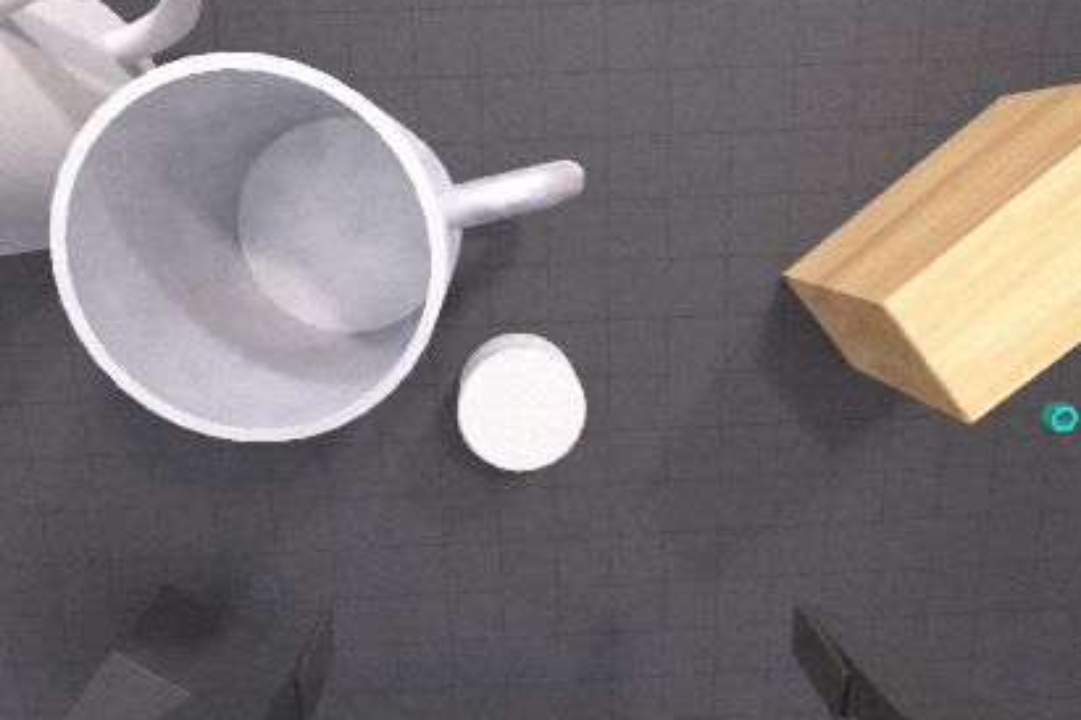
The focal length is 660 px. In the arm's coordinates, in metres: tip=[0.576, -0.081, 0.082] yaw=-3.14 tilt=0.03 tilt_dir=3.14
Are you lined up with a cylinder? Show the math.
Cylinder: pixel (519, 403)
Going straight down, the gripper lands at: (530, 449)
Offset right in the image ≈ -0.005 m
Offset up in the image ≈ 0.028 m
Image right, in the arm's axes = (cos(yaw), sin(yaw)) = (cos(-3.14), sin(-3.14)) = (-1.000, -0.002)
Image up, in the arm's axes = (-sin(yaw), cos(yaw)) = (0.002, -1.000)
Move = offset right × image right + offset up × image up = -0.005 × (-1.000, -0.002) + 0.028 × (0.002, -1.000) = (0.005, -0.028) m
Goal = tip + move = (0.576, -0.081) + (0.005, -0.028) = (0.581, -0.109) m
Length of the move = √(0.005² + (-0.028)²) = 0.028 m
Lined up (within 0.02 m)? 0.028 ≥ 0.02, so no
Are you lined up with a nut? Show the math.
Nut: pixel (1063, 421)
Going straight down, the gripper lands at: (530, 449)
Offset right in the image ≈ 0.207 m
Offset up in the image ≈ 0.008 m
Image right, in the arm's axes = (cos(yaw), sin(yaw)) = (cos(-3.14), sin(-3.14)) = (-1.000, -0.002)
Image up, in the arm's axes = (-sin(yaw), cos(yaw)) = (0.002, -1.000)
Move = offset right × image right + offset up × image up = 0.207 × (-1.000, -0.002) + 0.008 × (0.002, -1.000) = (-0.207, -0.008) m
Goal = tip + move = (0.576, -0.081) + (-0.207, -0.008) = (0.369, -0.089) m
Length of the move = √((-0.207)² + (-0.008)²) = 0.207 m
Lined up (within 0.02 m)? 0.207 ≥ 0.02, so no
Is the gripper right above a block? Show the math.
Block: pixel (151, 674)
Going straight down, the gripper lands at: (530, 449)
Offset right in the image ≈ -0.131 m
Offset up in the image ≈ -0.061 m
Image right, in the arm's axes = (cos(yaw), sin(yaw)) = (cos(-3.14), sin(-3.14)) = (-1.000, -0.002)
Image up, in the arm's axes = (-sin(yaw), cos(yaw)) = (0.002, -1.000)
Move = offset right × image right + offset up × image up = -0.131 × (-1.000, -0.002) + (-0.061) × (0.002, -1.000) = (0.131, 0.061) m
Goal = tip + move = (0.576, -0.081) + (0.131, 0.061) = (0.707, -0.020) m
Length of the move = √(0.131² + 0.061²) = 0.145 m
Lined up (within 0.02 m)? 0.145 ≥ 0.02, so no
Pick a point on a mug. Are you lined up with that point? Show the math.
Mug: pixel (264, 243)
Going straight down, the gripper lands at: (530, 449)
Offset right in the image ≈ -0.093 m
Offset up in the image ≈ 0.081 m
Image right, in the arm's axes = (cos(yaw), sin(yaw)) = (cos(-3.14), sin(-3.14)) = (-1.000, -0.002)
Image up, in the arm's axes = (-sin(yaw), cos(yaw)) = (0.002, -1.000)
Move = offset right × image right + offset up × image up = -0.093 × (-1.000, -0.002) + 0.081 × (0.002, -1.000) = (0.093, -0.081) m
Goal = tip + move = (0.576, -0.081) + (0.093, -0.081) = (0.669, -0.162) m
Length of the move = √(0.093² + (-0.081)²) = 0.123 m
Lined up (within 0.02 m)? 0.123 ≥ 0.02, so no
